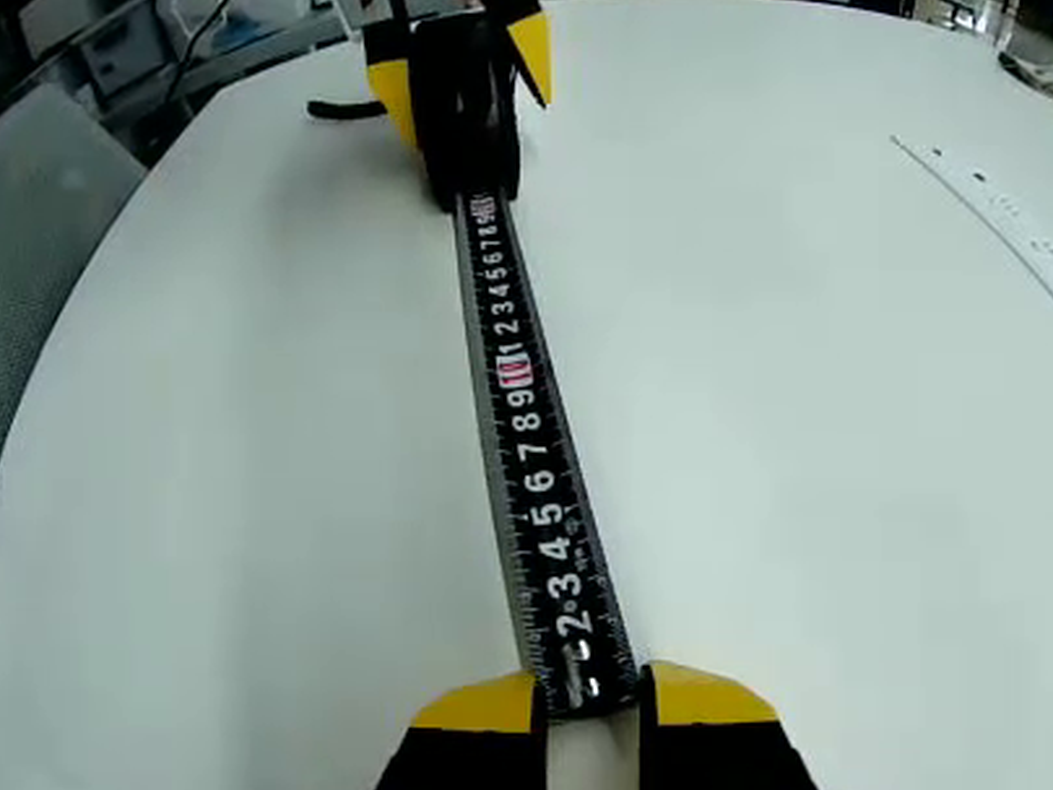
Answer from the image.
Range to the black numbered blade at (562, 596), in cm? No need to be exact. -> 12 centimetres.
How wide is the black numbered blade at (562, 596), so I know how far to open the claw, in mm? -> 23 millimetres.
